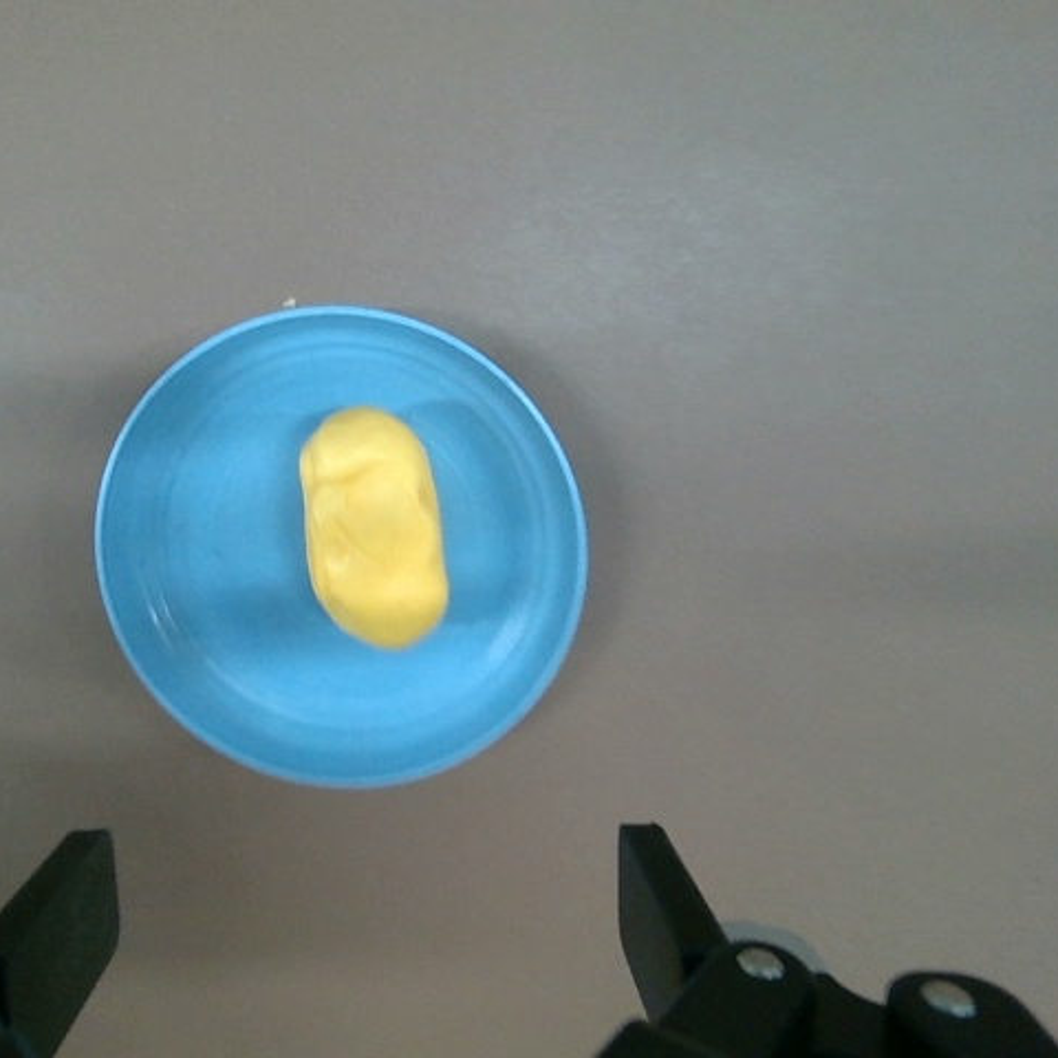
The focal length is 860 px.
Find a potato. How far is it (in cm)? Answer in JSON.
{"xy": [371, 525], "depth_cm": 30.5}
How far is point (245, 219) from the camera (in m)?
0.339
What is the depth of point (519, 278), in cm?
33.7
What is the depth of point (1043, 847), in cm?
37.5
